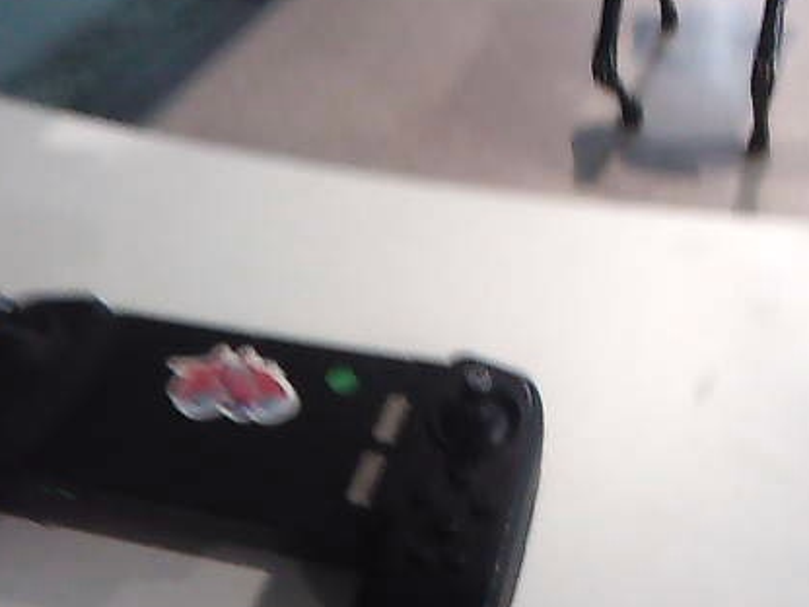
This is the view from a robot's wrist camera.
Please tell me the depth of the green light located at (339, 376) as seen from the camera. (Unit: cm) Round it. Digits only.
32
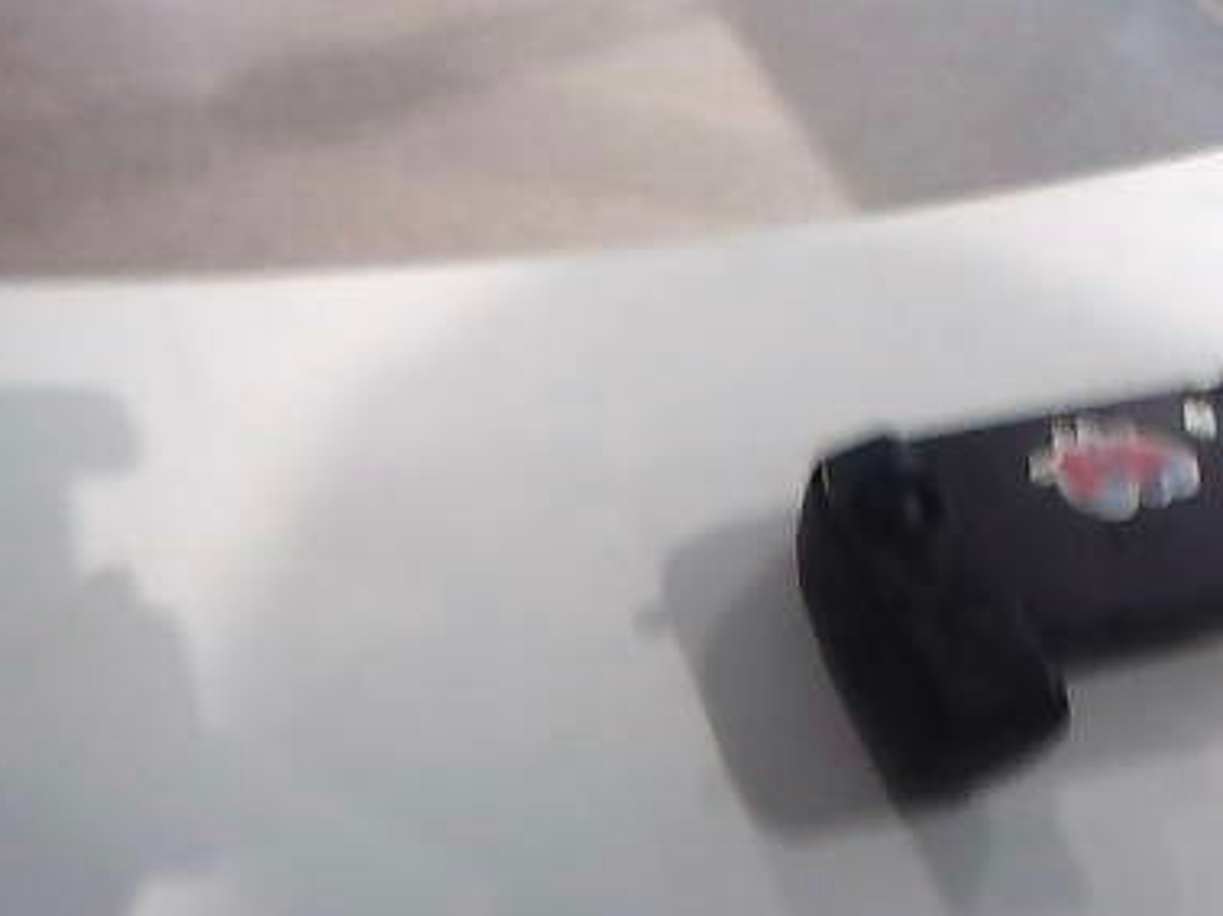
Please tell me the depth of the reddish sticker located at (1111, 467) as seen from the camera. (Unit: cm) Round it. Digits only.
45
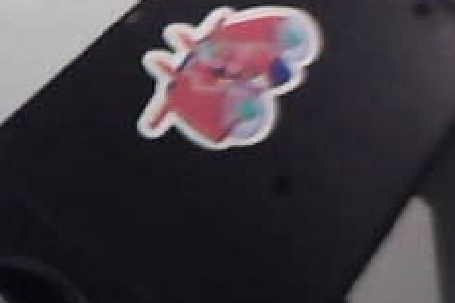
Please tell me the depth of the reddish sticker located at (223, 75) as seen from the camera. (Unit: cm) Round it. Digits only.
20
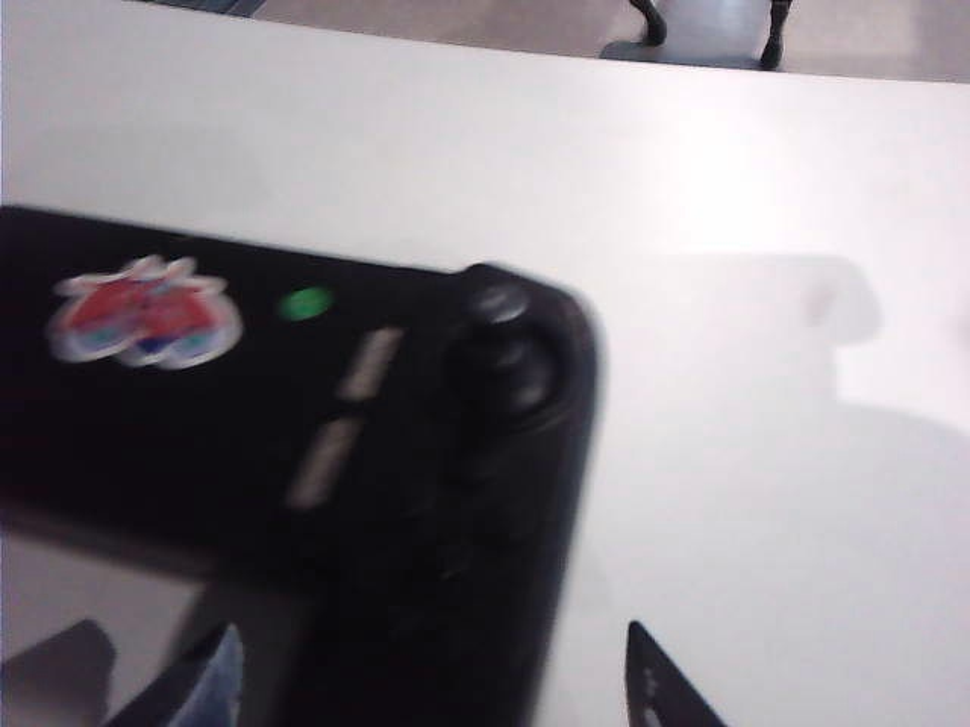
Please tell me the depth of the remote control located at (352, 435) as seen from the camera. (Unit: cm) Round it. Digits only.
14
